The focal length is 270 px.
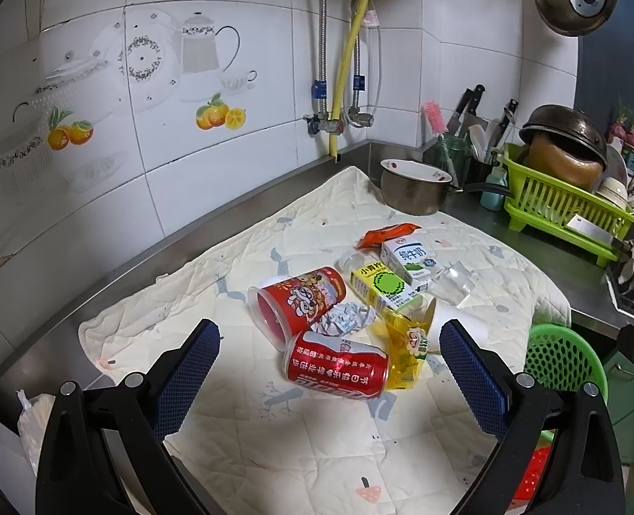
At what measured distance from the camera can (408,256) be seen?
0.438m

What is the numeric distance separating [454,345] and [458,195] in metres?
0.766

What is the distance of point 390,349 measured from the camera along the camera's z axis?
1.076ft

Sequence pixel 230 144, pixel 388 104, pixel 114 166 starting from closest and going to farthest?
pixel 114 166 → pixel 230 144 → pixel 388 104

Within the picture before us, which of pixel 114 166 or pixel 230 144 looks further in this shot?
pixel 230 144

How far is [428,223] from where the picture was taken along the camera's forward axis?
0.593 meters

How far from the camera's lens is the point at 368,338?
0.365m

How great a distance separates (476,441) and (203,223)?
49.3 cm

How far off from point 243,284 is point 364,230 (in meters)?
0.279

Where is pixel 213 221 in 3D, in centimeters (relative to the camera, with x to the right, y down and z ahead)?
(-17.0, -5.8, 42.8)

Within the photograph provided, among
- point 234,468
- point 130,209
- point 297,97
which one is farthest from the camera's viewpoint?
point 297,97

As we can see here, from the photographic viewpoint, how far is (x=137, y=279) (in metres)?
0.337

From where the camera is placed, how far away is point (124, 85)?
0.760 ft

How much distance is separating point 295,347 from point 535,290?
0.454m

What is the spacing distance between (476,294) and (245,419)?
1.319 feet

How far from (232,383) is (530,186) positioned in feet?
2.329

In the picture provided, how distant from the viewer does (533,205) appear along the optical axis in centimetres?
51.0

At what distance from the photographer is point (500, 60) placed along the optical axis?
545 millimetres

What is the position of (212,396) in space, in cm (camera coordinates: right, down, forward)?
(-13.1, 17.4, 29.4)

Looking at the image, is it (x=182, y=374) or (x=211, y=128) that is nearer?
(x=182, y=374)

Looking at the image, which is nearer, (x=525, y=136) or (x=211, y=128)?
(x=211, y=128)

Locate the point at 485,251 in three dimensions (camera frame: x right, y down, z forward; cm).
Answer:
(35.1, -0.8, 49.6)

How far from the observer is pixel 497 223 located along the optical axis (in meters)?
0.605
